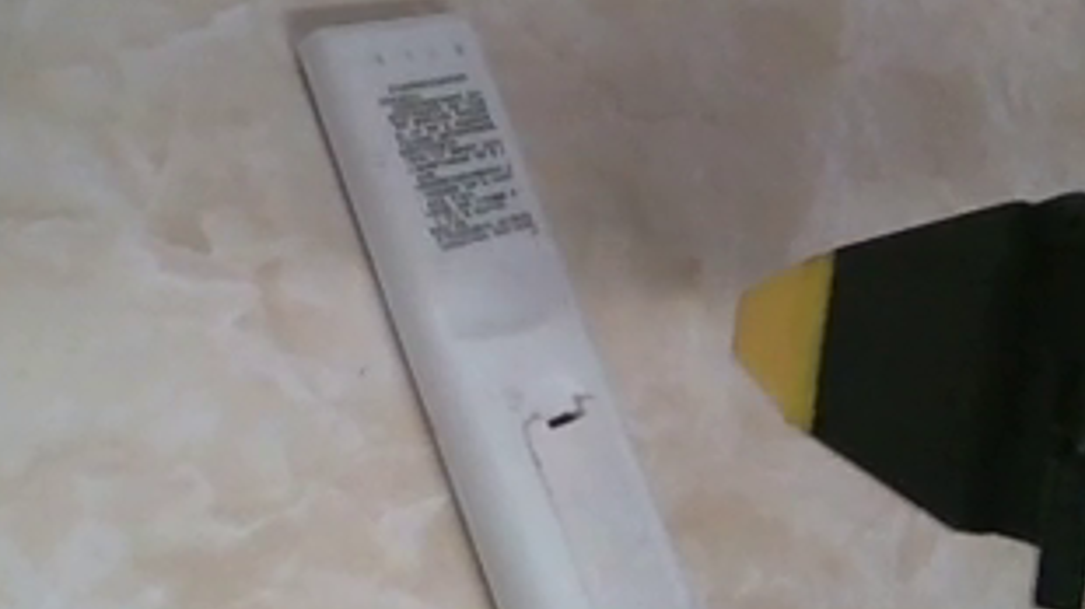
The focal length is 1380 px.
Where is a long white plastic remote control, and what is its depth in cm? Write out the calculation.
Pixel: (572, 537)
Edge pixels: (426, 405), (591, 345)
Apparent size = √((591 - 426)² + (405 - 345)²) = 176 px
True size ≈ 4.3 cm
Depth = focal length × true size / apparent size = 1380 × 4.3 / 176 = 33.7 cm
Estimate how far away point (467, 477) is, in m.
0.32
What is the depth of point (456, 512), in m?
0.33
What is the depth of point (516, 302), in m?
0.34
